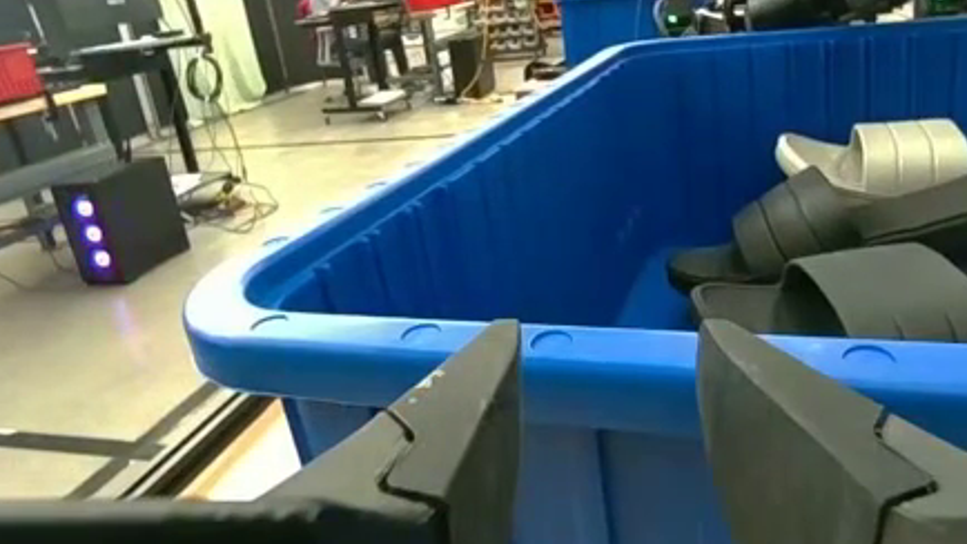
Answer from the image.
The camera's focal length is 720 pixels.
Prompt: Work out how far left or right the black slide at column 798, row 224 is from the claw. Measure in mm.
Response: Roughly 147 mm to the right for the black slide at column 798, row 224.

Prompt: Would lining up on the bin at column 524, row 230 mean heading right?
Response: No

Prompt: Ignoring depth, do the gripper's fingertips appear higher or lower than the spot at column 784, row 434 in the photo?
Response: In the photo, the gripper's fingertips appear higher than the spot at column 784, row 434.

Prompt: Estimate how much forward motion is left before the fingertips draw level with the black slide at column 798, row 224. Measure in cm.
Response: 35.2 cm ahead.

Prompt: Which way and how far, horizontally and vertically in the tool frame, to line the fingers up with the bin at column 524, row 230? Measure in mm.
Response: Aligning the claw with the bin at column 524, row 230 in the gripper's frame takes 31 mm to the left and 94 mm down.

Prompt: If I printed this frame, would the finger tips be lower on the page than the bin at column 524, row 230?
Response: Yes.

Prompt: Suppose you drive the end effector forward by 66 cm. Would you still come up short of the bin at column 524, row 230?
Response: No

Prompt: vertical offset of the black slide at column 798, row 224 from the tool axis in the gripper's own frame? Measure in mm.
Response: The up/down offset of the black slide at column 798, row 224 from the tool axis, in the gripper's frame, is 100 mm down.

